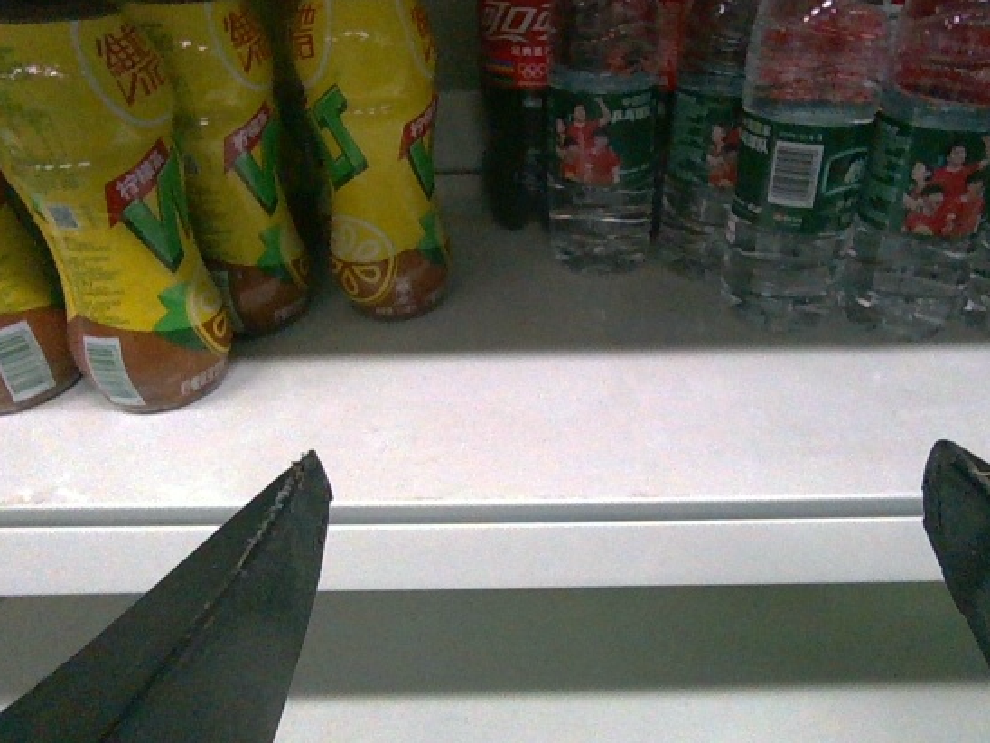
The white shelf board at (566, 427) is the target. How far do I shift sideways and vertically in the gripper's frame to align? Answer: Left: 3mm, down: 140mm.
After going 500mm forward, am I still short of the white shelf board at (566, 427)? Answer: Nope.
